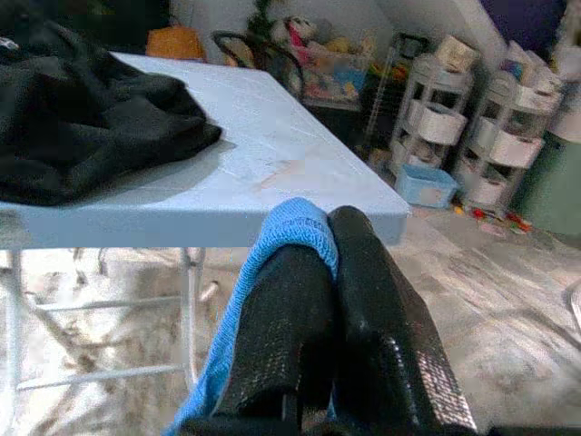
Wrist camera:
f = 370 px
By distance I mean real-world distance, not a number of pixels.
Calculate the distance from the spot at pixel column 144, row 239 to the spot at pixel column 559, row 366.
The segment joining the spot at pixel column 144, row 239 and the spot at pixel column 559, row 366 has a length of 141.9 centimetres.
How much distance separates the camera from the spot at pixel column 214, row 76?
The spot at pixel column 214, row 76 is at a depth of 85.2 centimetres.
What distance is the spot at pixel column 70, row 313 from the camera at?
The spot at pixel column 70, row 313 is at a depth of 106.4 centimetres.
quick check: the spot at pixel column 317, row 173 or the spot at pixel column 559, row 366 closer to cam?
Checking the spot at pixel column 317, row 173 against the spot at pixel column 559, row 366, the one with less depth is the spot at pixel column 317, row 173.
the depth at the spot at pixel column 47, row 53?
The estimated depth of the spot at pixel column 47, row 53 from the camera is 44.7 centimetres.
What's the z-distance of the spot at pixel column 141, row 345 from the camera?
Looking through the camera, the spot at pixel column 141, row 345 is about 102.7 centimetres away.
